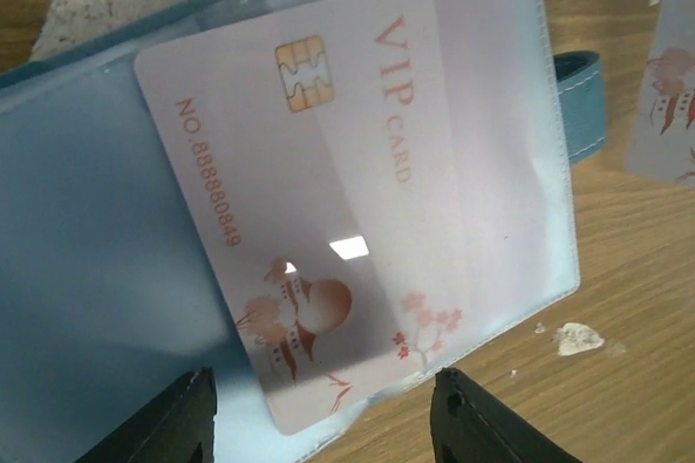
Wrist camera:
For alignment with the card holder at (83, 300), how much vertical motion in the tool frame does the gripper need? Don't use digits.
up by three centimetres

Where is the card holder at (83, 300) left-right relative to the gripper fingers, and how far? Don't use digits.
left by four centimetres

